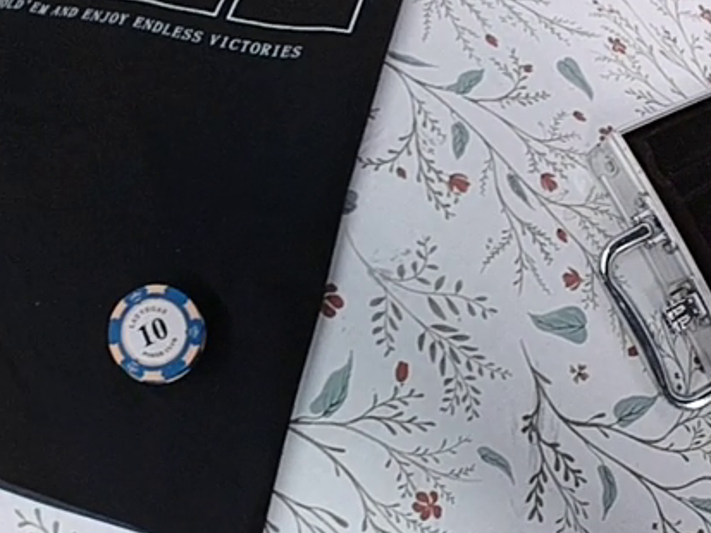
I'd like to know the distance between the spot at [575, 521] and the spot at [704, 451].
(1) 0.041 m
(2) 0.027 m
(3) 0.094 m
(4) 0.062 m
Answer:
(3) 0.094 m
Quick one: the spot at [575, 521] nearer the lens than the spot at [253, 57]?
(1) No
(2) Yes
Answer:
(2) Yes
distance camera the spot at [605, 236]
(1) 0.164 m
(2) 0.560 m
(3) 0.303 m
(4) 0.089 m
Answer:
(3) 0.303 m
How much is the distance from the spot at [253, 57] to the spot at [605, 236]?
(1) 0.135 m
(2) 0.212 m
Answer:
(2) 0.212 m
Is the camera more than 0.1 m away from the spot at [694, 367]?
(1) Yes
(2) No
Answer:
(1) Yes
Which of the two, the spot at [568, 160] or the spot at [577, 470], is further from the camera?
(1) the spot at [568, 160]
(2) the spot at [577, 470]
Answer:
(1) the spot at [568, 160]
